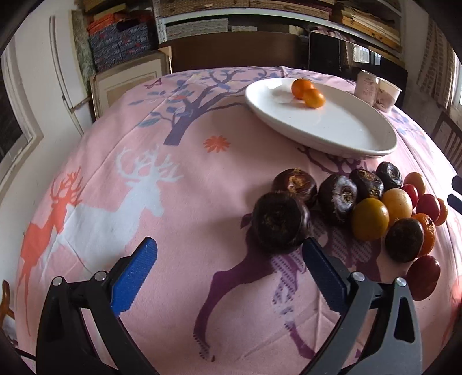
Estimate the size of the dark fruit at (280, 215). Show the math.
Physical size: about 4.2 cm
Opposite edges: (280, 191), (280, 253)
Size in the image = 253 - 191 = 62 px
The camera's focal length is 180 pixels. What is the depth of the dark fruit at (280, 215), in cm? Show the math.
Distance from the camera = focal length * physical size / size in the image = 180 * 4.2 / 62 = 12.2 cm
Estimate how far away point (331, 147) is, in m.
0.153
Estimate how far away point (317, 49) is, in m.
0.720
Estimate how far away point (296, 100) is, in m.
0.283
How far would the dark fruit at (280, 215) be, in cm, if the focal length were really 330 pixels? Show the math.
Distance from the camera = focal length * physical size / size in the image = 330 * 4.2 / 62 = 22.4 cm
